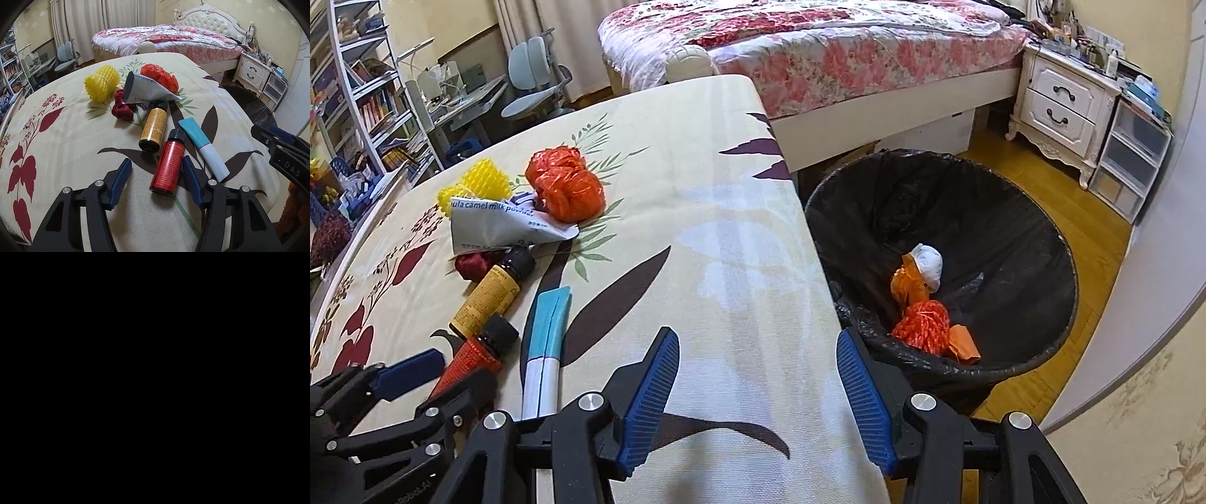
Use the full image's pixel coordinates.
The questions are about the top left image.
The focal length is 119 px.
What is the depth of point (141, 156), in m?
0.13
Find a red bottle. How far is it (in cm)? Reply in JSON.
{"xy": [167, 165], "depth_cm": 10.6}
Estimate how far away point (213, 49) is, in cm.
82.4
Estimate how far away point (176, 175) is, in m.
0.10
